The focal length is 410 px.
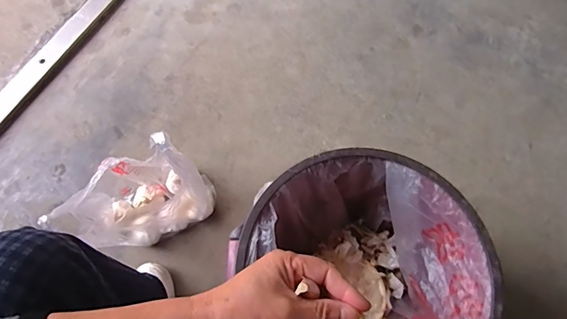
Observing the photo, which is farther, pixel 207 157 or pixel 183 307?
pixel 207 157

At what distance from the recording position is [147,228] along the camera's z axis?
28.48 inches

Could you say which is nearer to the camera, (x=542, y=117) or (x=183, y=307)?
(x=183, y=307)

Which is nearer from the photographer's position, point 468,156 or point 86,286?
point 86,286

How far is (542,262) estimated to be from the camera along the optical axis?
2.502ft

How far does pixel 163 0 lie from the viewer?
959 millimetres

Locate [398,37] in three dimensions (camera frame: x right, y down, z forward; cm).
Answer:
(25.3, -27.2, 92.7)

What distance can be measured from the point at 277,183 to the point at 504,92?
64.6 centimetres

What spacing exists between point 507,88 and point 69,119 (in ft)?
3.048

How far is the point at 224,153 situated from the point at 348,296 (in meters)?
0.550

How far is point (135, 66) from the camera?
2.950ft

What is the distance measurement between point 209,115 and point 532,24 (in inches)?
29.55

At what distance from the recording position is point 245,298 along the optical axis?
30.2cm

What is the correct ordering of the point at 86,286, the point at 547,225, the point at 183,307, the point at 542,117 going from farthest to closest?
the point at 542,117
the point at 547,225
the point at 86,286
the point at 183,307

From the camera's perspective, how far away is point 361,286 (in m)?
0.608

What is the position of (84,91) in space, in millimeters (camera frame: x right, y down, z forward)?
(-437, -150, 885)

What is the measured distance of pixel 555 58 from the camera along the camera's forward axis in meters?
0.925

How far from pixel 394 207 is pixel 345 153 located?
10.6cm

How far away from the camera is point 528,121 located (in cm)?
87.5

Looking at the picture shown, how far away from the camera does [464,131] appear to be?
0.852 meters

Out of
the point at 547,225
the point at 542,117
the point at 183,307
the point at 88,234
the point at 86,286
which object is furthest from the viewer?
the point at 542,117

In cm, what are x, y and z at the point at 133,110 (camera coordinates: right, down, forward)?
(-32.0, -10.4, 86.7)

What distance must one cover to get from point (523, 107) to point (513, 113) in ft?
0.085
